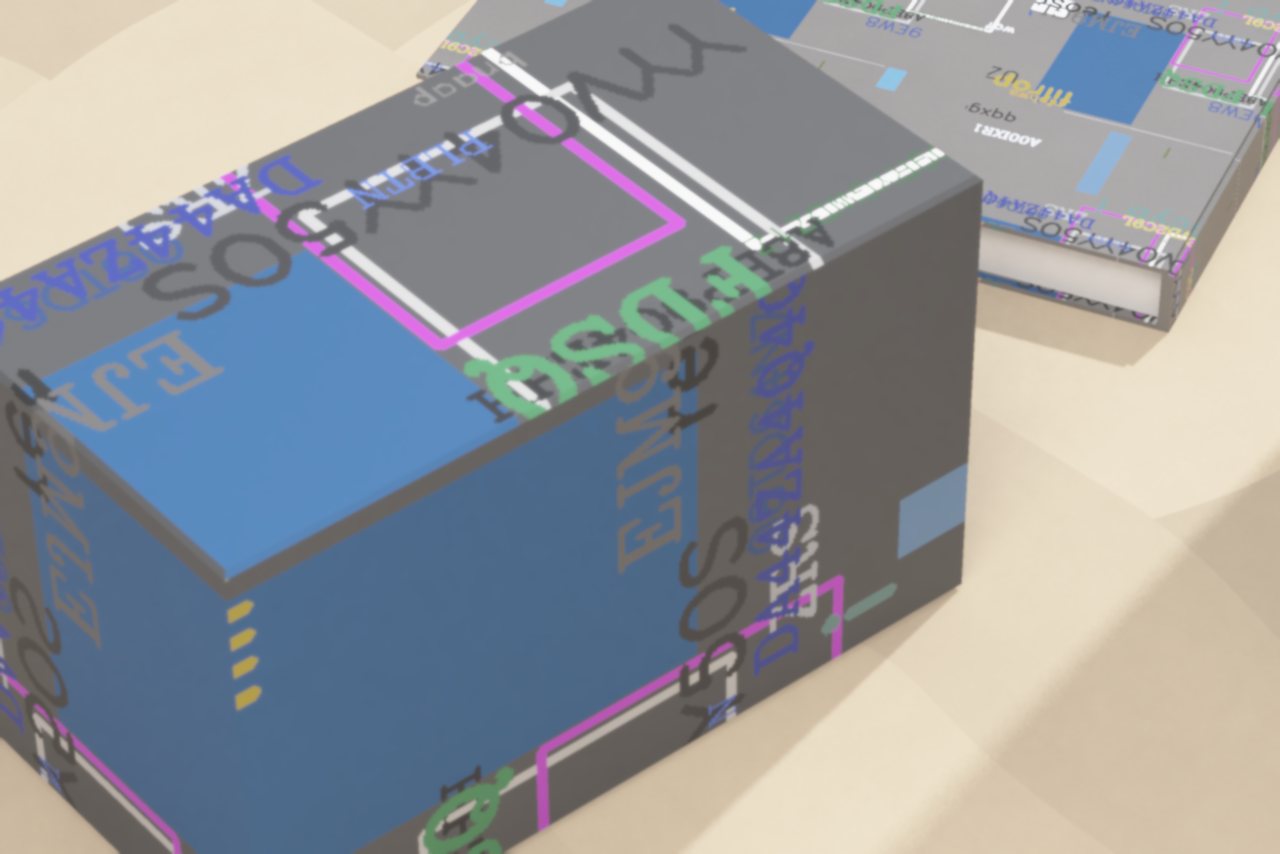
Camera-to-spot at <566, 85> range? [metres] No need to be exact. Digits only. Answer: 0.62
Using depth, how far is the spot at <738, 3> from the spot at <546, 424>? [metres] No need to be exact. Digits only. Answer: 0.20
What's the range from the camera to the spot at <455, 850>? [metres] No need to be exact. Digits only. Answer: 0.60
